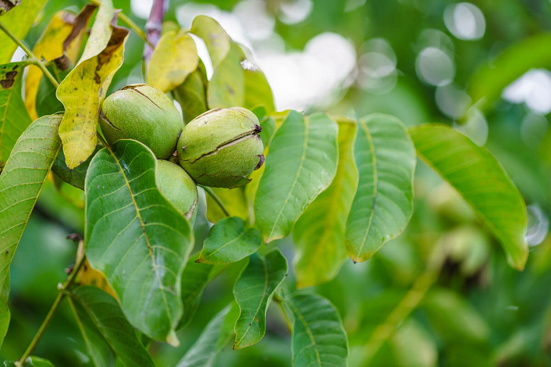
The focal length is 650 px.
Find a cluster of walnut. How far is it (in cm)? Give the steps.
Pixel: (191, 143)
Edge pixels: (102, 107), (256, 169)
Span in the image = √((256 - 102)² + (169 - 107)²) = 166 px
True span ≈ 9.6 cm
Depth = focal length · true span / span in the image = 650 · 9.6 / 166 = 37.6 cm
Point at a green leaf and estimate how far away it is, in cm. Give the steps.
Pixel: (135, 237)
Edge pixels: (112, 146), (163, 339)
Span in the image = √((163 - 112)² + (339 - 146)²) = 200 px
True span ≈ 9.9 cm
Depth = focal length · true span / span in the image = 650 · 9.9 / 200 = 32.2 cm
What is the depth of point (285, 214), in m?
0.392
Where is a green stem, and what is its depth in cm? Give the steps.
Pixel: (52, 311)
Edge pixels: (21, 364), (83, 256)
Span in the image = √((83 - 21)² + (364 - 256)²) = 125 px
True span ≈ 8.0 cm
Depth = focal length · true span / span in the image = 650 · 8.0 / 125 = 41.6 cm
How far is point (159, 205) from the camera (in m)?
0.328
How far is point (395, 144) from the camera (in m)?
0.461
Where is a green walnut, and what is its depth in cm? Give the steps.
Pixel: (221, 147)
Edge pixels: (182, 165), (261, 129)
Span in the image = √((261 - 182)² + (165 - 129)²) = 87 px
True span ≈ 5.0 cm
Depth = focal length · true span / span in the image = 650 · 5.0 / 87 = 37.4 cm
